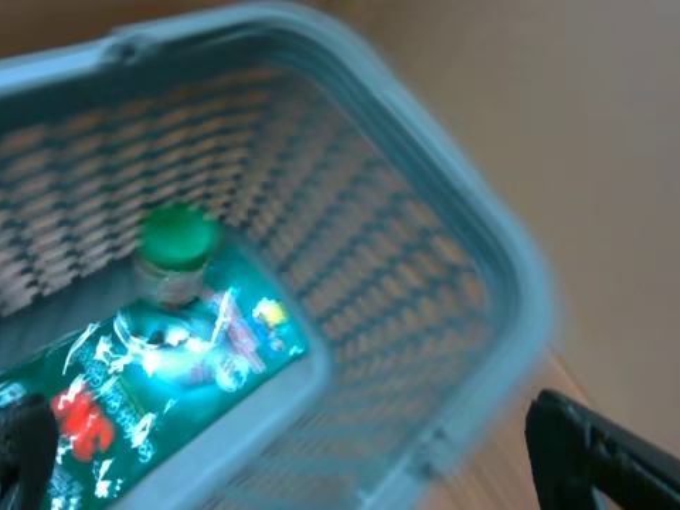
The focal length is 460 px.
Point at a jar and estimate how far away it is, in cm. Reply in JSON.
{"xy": [177, 233], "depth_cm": 37.9}
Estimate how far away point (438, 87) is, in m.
0.66
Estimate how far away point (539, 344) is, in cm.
25.6
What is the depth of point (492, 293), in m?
0.29
